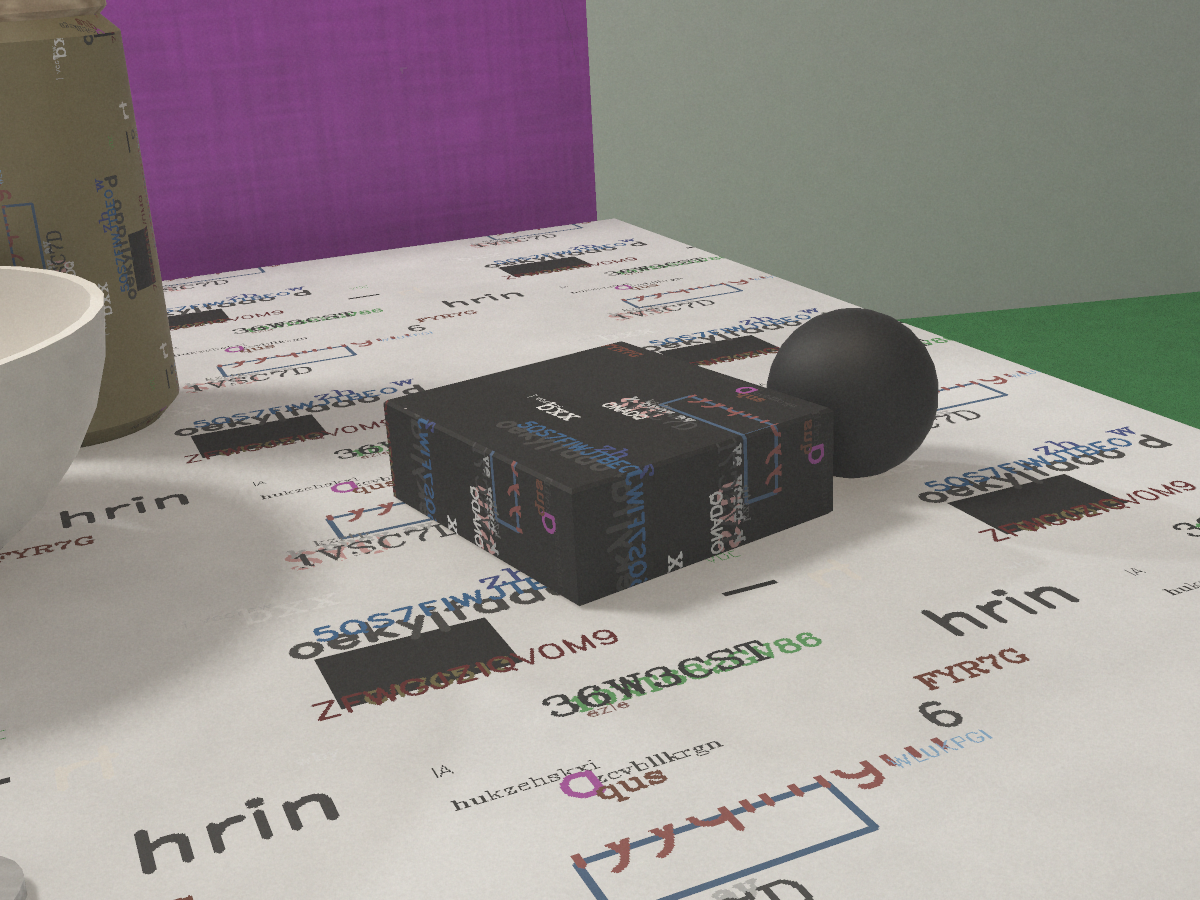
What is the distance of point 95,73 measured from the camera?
14.94 inches

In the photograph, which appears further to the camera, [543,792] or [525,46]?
[525,46]

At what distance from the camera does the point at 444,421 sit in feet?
1.075

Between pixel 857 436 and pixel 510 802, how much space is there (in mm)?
142

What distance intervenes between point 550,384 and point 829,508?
7.7 cm

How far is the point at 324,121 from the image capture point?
66.8 centimetres

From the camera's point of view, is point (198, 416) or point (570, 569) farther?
point (198, 416)

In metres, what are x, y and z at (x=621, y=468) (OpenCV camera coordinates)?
(0.005, 0.004, 0.293)

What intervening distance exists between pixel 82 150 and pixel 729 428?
0.199 metres

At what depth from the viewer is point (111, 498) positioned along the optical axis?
0.366 meters

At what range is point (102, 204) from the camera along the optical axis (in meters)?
0.387

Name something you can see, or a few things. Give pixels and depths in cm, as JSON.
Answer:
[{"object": "box", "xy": [610, 465], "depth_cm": 29.5}]

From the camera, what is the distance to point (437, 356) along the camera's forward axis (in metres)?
0.477

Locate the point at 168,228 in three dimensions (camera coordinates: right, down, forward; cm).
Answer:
(-20.4, -10.5, 65.3)

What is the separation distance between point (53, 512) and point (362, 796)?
16.8 cm

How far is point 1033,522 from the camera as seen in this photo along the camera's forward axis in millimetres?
321

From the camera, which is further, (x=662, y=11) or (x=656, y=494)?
(x=662, y=11)

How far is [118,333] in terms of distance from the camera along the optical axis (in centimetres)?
39.8
